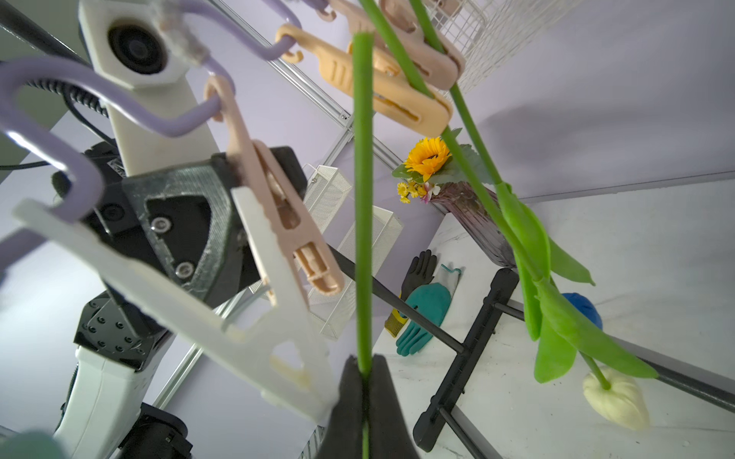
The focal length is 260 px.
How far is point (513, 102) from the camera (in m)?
0.417
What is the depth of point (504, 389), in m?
0.372
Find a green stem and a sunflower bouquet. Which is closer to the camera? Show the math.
Green stem: at (363, 39), depth ≈ 5.6 cm
Sunflower bouquet: at (430, 168), depth ≈ 37.3 cm
Depths: 5.6 < 37.3
Closer: green stem
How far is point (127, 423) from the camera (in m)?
0.277
